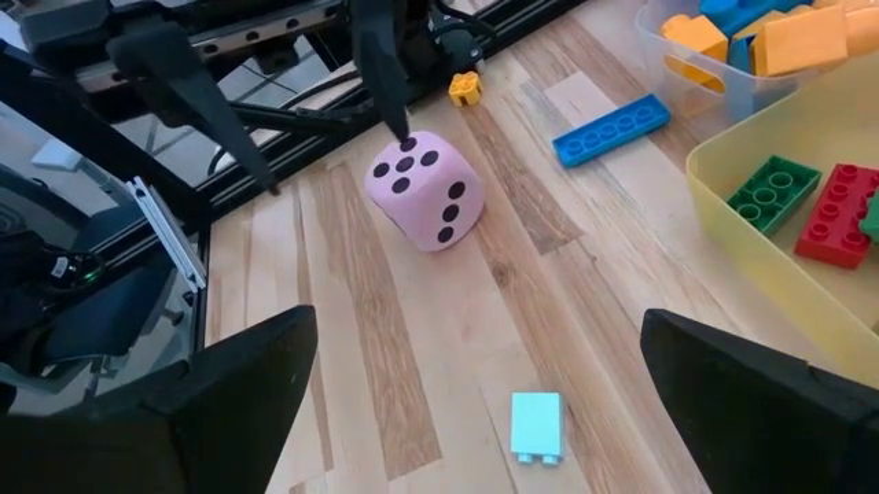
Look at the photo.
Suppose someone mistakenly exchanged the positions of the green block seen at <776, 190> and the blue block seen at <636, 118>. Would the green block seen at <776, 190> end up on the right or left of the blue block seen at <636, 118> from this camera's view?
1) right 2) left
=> 2
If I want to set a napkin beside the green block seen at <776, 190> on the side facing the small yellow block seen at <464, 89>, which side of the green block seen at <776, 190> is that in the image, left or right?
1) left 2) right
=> 1
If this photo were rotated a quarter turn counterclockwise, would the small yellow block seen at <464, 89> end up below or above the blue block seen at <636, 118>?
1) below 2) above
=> 1
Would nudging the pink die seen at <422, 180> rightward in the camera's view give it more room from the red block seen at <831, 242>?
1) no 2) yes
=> 1
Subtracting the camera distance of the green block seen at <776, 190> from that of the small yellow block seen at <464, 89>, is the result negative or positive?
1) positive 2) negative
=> 1
